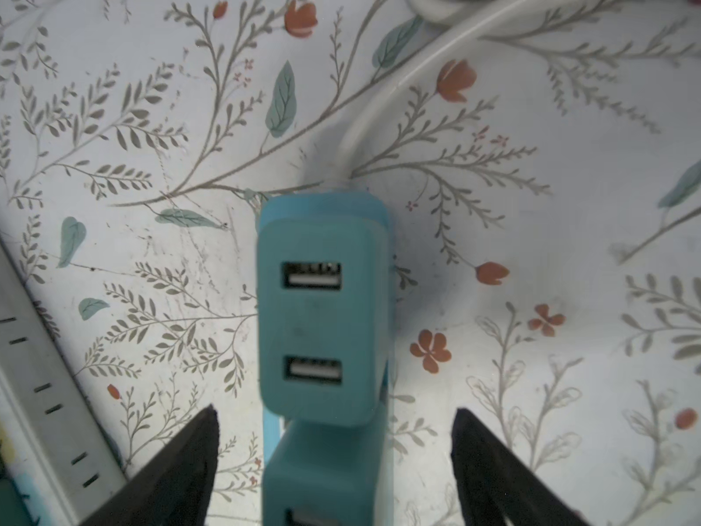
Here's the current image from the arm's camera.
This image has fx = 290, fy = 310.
Q1. Depth reading at point (626, 422)? Report lengths in meters.
A1. 0.119

Q2. Need the closer of point (600, 108) and point (37, 367) to the camera.
A2. point (600, 108)

Q3. Range to point (93, 151)? Report lengths in meters.
A3. 0.158

Q4. How far back from the lens is point (157, 35)? Report lengths in meters.
A4. 0.145

